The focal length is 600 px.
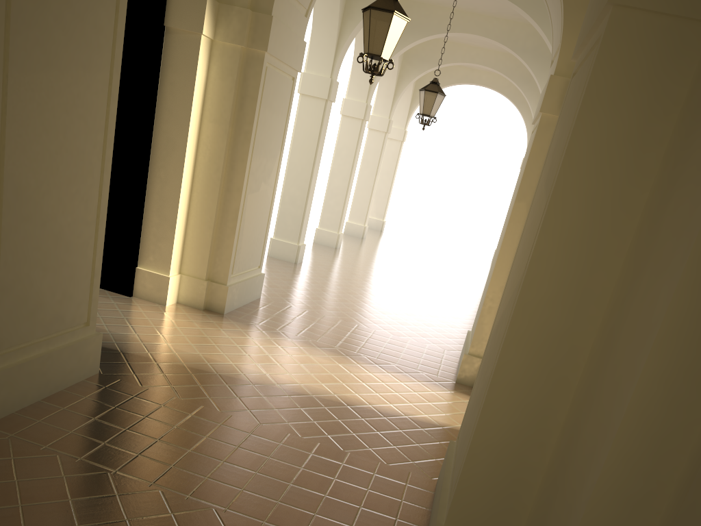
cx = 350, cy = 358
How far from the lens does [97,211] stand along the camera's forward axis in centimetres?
538

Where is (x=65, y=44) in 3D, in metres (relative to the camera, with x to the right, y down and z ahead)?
(-2.10, -2.31, 4.41)

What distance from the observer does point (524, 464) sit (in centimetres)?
377

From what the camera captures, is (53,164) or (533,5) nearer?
(53,164)

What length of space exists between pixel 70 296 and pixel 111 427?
4.07ft

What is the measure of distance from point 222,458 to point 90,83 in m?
3.20

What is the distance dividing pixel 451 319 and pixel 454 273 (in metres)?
6.40

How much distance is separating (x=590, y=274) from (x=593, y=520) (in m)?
1.40

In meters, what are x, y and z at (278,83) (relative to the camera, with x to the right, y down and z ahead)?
(-1.01, -3.90, 8.49)

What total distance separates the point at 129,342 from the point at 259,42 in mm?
4190

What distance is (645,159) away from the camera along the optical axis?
10.4 feet

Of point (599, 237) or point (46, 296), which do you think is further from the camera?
point (46, 296)

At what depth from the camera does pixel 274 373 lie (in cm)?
708

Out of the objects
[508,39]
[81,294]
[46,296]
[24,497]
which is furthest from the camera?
[508,39]

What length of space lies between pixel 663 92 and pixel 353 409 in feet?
14.2

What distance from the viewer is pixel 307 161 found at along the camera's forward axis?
13.2m

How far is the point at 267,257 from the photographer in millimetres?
13694

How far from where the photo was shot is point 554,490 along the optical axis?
3.38m

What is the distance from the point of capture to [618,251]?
3.32m

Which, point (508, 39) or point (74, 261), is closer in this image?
point (74, 261)

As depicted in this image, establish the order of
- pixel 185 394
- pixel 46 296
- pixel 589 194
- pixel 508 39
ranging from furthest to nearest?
pixel 508 39 → pixel 185 394 → pixel 46 296 → pixel 589 194

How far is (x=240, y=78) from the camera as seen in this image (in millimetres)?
7932

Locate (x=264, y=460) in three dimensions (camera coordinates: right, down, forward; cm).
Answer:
(-74, 87, 513)
